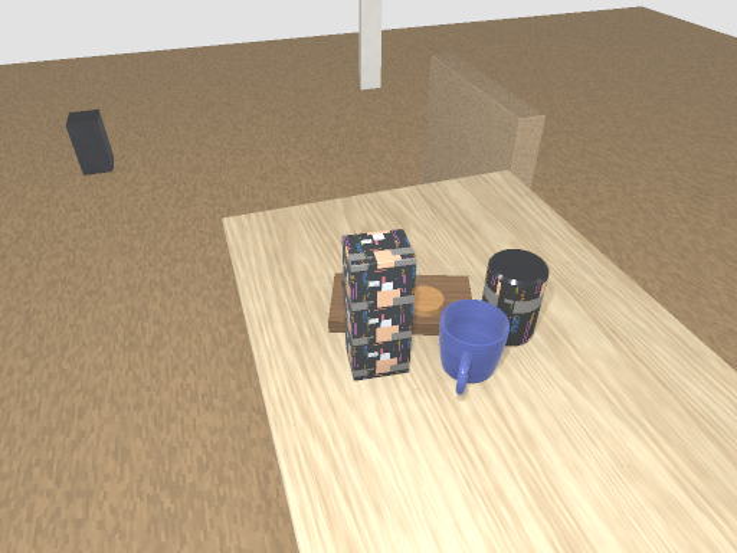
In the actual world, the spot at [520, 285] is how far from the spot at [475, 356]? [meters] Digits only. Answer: 0.100
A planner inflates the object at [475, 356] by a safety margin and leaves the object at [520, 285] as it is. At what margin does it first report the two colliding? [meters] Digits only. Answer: 0.008
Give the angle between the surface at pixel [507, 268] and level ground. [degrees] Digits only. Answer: 1
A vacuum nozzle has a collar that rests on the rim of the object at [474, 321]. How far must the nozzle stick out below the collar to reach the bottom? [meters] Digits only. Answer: 0.066
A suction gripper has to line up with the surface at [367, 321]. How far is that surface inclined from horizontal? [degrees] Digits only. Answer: 90
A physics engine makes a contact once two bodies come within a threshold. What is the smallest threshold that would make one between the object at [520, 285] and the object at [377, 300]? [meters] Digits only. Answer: 0.111
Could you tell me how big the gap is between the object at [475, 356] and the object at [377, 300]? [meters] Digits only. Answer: 0.037
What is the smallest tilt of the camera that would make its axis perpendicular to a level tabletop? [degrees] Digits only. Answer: 51
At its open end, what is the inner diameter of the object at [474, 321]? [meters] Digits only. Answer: 0.076
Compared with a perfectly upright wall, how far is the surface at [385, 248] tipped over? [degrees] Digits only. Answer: 90
